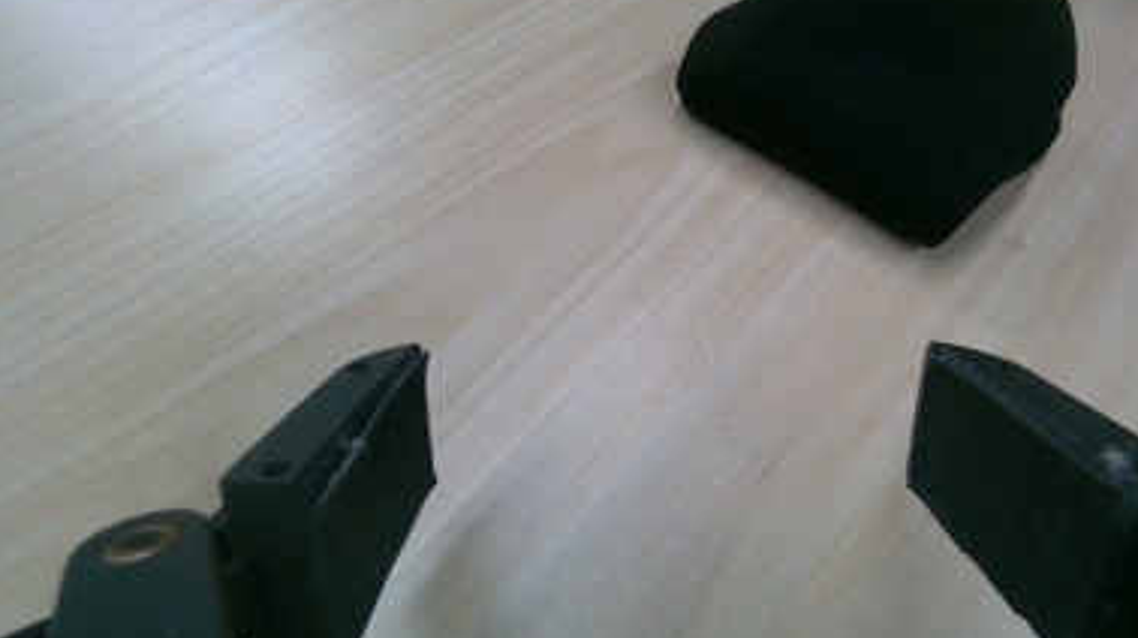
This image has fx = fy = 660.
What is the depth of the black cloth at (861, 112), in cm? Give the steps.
Physical size ≈ 9.7 cm
Edges: (693, 112), (1058, 112)
Size in pixels = 1058 - 693 = 365 px
Depth = focal length · physical size / size in pixels = 660 · 9.7 / 365 = 17.5 cm
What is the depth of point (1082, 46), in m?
0.225
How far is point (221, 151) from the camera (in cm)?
17.3
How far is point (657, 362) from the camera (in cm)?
14.8
